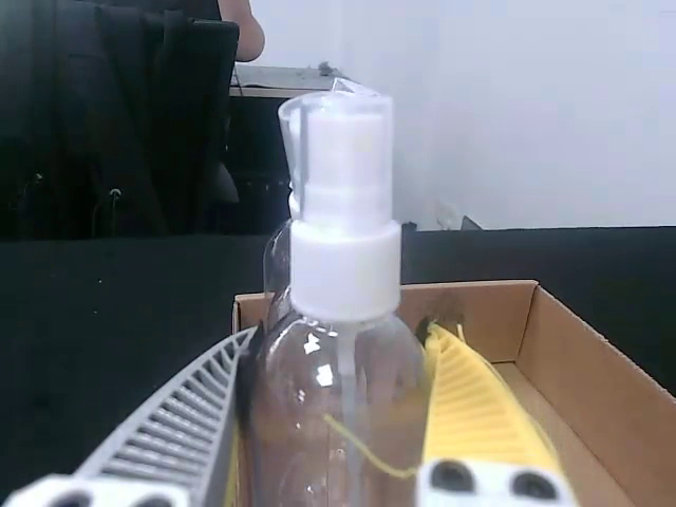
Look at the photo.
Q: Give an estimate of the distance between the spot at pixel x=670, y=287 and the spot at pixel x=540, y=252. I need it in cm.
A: Roughly 10.0 cm in a straight line.
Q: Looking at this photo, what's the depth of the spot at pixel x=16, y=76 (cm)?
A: Maybe 44.3 cm.
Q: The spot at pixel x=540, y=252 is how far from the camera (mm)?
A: The depth is 430 mm.
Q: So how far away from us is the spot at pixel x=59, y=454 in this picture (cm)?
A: The spot at pixel x=59, y=454 sits about 20.5 cm away.
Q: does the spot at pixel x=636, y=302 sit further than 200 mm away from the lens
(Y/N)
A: Y.
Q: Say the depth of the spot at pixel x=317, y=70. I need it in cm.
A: The camera is 176.0 cm from the spot at pixel x=317, y=70.
